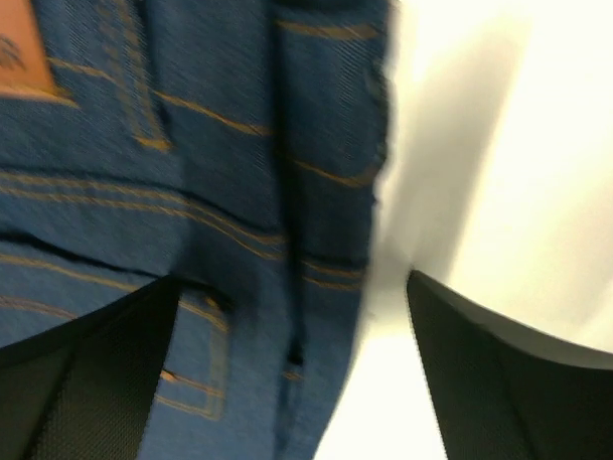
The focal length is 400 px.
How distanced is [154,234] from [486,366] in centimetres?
10.9

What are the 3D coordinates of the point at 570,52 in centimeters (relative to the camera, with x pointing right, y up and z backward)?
(6.1, 4.1, -9.1)

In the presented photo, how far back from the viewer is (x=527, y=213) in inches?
4.76

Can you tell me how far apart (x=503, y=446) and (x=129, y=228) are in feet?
0.41

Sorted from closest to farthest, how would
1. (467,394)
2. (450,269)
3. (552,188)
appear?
(467,394) → (552,188) → (450,269)

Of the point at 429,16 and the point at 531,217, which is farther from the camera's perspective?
the point at 531,217

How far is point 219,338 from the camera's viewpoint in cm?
16.1

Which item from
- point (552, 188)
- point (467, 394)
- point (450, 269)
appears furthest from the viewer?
point (450, 269)

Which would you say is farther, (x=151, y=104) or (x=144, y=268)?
(x=144, y=268)

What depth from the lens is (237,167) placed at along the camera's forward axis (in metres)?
0.12

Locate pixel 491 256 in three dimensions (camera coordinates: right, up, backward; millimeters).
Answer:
(63, -9, -135)

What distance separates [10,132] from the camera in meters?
0.12

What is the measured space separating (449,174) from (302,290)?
6.5 centimetres

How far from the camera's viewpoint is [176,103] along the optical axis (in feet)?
0.37

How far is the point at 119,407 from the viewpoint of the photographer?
0.327 feet

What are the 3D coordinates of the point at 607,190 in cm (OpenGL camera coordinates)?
(8.4, 1.1, -11.0)

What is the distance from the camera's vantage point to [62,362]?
77 mm

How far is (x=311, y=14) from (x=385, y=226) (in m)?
0.07

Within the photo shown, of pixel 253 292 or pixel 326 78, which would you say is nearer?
pixel 326 78

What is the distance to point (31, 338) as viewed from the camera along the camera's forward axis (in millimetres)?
89

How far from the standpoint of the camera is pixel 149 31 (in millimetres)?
105

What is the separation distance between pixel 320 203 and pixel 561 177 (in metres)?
0.07
